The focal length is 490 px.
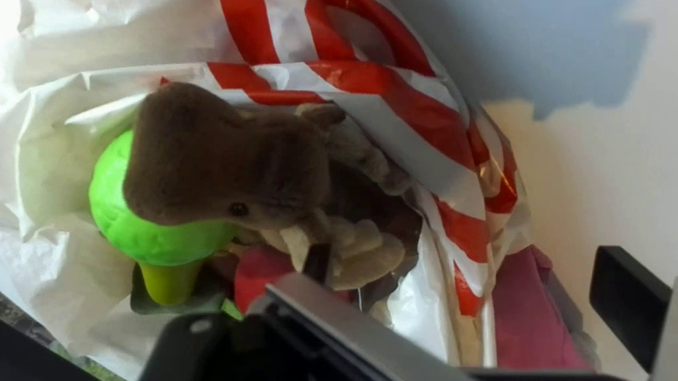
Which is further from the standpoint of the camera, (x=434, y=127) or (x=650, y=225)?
(x=650, y=225)

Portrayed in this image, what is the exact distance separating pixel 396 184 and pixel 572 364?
0.632ft

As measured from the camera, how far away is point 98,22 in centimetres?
22.0

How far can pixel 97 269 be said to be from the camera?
0.32 m

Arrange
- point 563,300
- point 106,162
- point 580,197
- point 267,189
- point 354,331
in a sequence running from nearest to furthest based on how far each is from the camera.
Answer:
point 354,331 → point 267,189 → point 106,162 → point 580,197 → point 563,300

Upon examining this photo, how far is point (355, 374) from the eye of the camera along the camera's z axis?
0.09 m

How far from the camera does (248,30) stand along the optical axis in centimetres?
23.3

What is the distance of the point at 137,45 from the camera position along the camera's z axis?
234 mm

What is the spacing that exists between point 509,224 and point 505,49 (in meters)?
0.09

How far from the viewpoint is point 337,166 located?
0.708 feet

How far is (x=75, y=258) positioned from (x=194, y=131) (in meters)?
0.20

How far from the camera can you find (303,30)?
22.2 cm

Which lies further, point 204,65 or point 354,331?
point 204,65

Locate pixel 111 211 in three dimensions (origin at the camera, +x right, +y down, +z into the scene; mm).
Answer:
(-116, 11, 257)

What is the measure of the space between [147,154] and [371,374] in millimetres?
115

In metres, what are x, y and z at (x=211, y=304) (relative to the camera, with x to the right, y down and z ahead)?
(-0.087, 0.079, 0.341)

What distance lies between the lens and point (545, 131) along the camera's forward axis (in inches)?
10.61
